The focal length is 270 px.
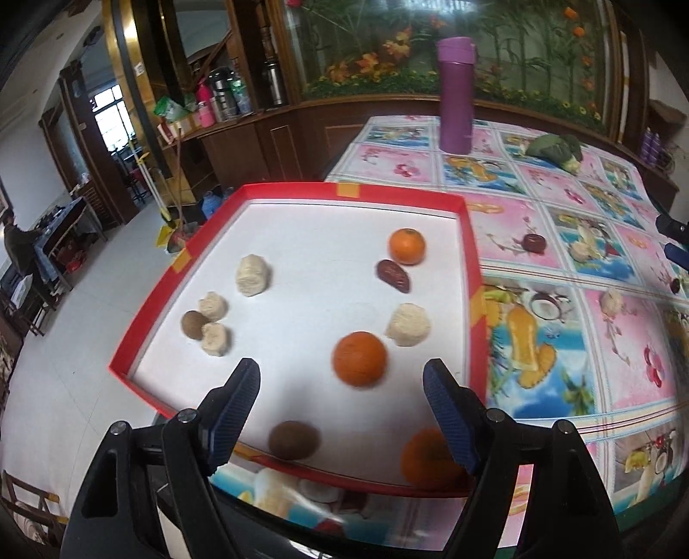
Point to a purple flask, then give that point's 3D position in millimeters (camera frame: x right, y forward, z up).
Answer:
[455, 95], at (189, 321, 326)

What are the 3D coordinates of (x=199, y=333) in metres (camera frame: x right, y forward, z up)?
(-0.108, 0.180, -0.032)

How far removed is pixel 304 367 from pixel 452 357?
0.101 m

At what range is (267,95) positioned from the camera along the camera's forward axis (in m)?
1.200

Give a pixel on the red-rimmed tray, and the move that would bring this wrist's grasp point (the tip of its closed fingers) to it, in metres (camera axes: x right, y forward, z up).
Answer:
(467, 241), offset (0.113, 0.085, 0.079)

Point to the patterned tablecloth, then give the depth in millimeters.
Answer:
(556, 374), 142 millimeters

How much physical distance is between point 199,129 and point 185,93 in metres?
0.474

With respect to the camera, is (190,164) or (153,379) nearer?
(153,379)

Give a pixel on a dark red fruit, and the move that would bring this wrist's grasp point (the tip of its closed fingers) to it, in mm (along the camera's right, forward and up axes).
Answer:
[534, 243], offset (196, 84, 83)

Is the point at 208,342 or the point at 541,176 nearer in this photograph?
the point at 208,342

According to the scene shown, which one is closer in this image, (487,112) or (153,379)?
(153,379)

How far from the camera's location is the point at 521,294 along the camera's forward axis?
0.636 ft

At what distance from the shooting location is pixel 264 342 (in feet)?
0.609

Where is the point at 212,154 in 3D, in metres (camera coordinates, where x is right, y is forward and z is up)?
(-0.796, 1.344, 0.849)

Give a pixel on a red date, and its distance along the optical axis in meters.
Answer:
(393,276), 0.201 meters

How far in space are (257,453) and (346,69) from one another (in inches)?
59.53

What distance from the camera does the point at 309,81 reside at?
110.9 centimetres

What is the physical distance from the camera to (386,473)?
0.124 metres

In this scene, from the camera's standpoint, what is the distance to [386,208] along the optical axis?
281mm

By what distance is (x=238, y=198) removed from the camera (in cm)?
29.8

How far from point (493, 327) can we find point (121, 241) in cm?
335.8

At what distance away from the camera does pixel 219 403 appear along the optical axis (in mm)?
77

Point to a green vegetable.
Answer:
(556, 148)
